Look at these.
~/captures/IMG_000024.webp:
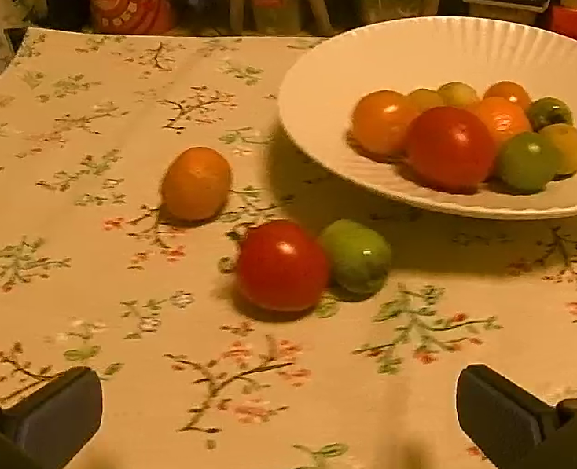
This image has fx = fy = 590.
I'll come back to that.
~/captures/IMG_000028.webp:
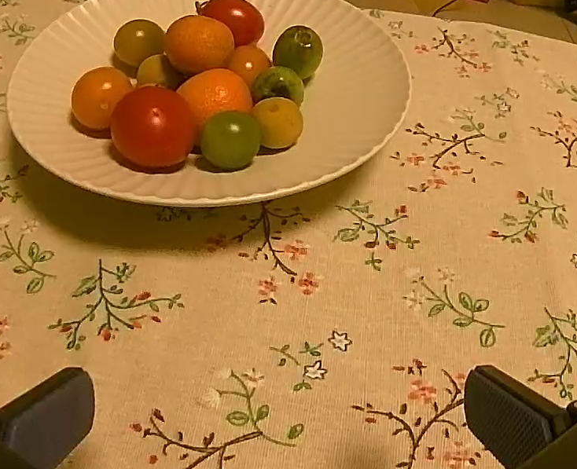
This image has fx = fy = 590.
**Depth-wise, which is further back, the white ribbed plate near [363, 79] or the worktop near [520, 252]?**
The white ribbed plate

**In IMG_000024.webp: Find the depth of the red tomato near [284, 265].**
0.225 m

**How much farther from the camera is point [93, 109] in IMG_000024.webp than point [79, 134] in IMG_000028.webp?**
0.125 m

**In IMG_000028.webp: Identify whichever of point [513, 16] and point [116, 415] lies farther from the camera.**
Point [513, 16]

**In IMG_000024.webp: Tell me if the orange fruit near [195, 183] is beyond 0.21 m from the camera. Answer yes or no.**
Yes

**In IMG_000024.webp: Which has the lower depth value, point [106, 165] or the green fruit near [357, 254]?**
The green fruit near [357, 254]

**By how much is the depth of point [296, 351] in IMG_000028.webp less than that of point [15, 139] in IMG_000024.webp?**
0.153 m

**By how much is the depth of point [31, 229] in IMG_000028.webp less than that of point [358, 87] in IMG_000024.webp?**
0.064 m

